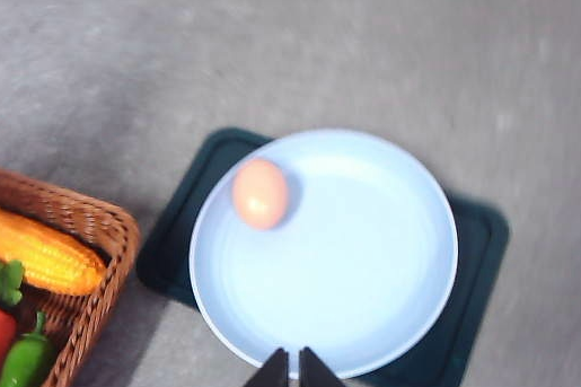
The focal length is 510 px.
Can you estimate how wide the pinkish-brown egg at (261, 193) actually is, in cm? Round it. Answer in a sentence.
The pinkish-brown egg at (261, 193) has a width of 4 cm.
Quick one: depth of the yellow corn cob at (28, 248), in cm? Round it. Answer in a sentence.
Along the camera's viewing axis, the yellow corn cob at (28, 248) is 38 cm out.
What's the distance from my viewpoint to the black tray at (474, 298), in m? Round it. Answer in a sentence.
The range from the camera to the black tray at (474, 298) is 0.37 m.
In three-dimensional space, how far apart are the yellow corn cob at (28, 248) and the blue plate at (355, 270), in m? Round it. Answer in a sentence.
As the crow flies, the yellow corn cob at (28, 248) to the blue plate at (355, 270) is 0.25 m.
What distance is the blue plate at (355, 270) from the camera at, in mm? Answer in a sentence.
The range from the camera to the blue plate at (355, 270) is 390 mm.
